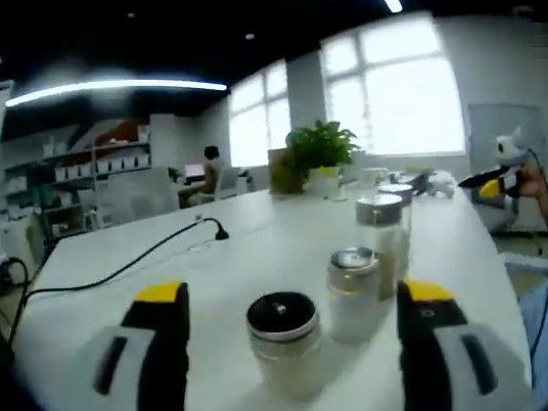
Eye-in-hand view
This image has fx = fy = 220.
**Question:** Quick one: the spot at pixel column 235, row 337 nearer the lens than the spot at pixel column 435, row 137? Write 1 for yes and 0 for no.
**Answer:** 1

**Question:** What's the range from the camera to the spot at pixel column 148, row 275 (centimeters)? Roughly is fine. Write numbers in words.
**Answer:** Thirty-five centimetres.

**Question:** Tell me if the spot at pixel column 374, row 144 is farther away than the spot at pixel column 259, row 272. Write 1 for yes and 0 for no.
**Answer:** 1

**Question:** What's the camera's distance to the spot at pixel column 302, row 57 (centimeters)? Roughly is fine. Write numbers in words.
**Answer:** Two hundred sixty-nine centimetres.

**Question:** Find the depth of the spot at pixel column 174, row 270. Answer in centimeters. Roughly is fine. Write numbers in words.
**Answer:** Thirty-seven centimetres.

